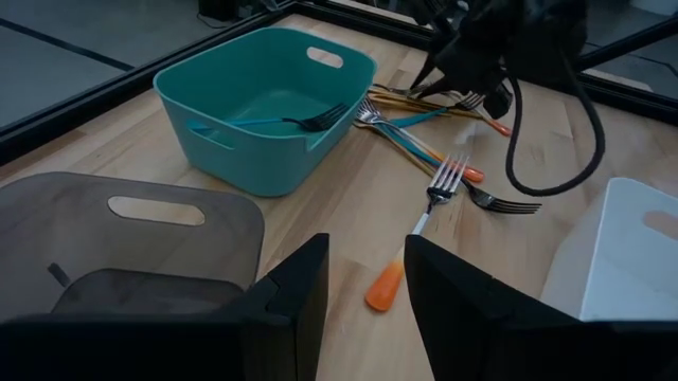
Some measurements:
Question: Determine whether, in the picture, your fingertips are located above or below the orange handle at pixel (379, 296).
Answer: In the picture, the fingertips are above the orange handle at pixel (379, 296).

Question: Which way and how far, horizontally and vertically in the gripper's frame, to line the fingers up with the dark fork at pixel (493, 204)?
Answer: Go 0.143 m right and 0.074 m down.

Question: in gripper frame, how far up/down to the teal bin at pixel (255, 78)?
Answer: It's 0.045 m up in the gripper's frame.

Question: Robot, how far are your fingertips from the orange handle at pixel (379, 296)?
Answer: 0.160 m in a straight line.

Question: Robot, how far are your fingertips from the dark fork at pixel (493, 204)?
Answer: 0.278 m in a straight line.

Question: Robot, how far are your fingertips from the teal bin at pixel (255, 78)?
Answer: 0.354 m in a straight line.

